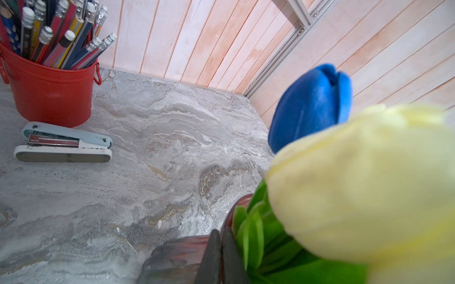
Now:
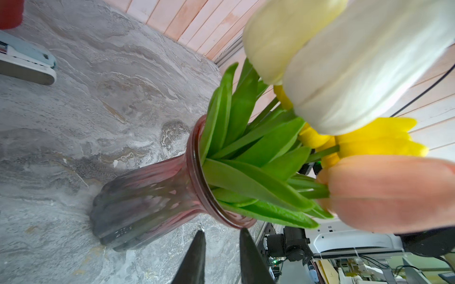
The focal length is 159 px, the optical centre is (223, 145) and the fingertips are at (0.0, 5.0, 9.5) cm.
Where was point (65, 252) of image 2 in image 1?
out of view
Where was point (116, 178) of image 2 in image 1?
[160, 242]
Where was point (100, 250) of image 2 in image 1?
out of view
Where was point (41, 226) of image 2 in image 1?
out of view
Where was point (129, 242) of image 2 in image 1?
out of view
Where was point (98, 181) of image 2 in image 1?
[145, 245]
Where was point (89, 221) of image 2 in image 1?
out of view
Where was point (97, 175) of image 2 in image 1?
[144, 240]
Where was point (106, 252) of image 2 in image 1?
out of view
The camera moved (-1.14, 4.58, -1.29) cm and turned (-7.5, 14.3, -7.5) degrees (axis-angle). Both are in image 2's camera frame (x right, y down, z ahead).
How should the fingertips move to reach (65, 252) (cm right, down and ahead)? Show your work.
Same point in image 1: out of view, so can't triangulate
Estimated depth ≈ 18.9 cm
Right of the camera ≈ -18.8 cm
Down from the camera ≈ 12.0 cm
From the fingertips = (right, down, depth) - fingertips = (-18.8, 12.0, 18.9) - (0.0, 5.0, 9.5) = (-18.8, 7.0, 9.4) cm
Between the fingers? no
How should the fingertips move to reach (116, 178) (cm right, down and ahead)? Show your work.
Same point in image 1: (160, 242)
Lens distortion: small, but non-square pixels can throw off triangulation
Estimated depth ≈ 24.4 cm
Right of the camera ≈ -16.4 cm
Down from the camera ≈ 4.7 cm
From the fingertips = (right, down, depth) - fingertips = (-16.4, 4.7, 24.4) - (0.0, 5.0, 9.5) = (-16.4, -0.3, 14.9) cm
Between the fingers? no
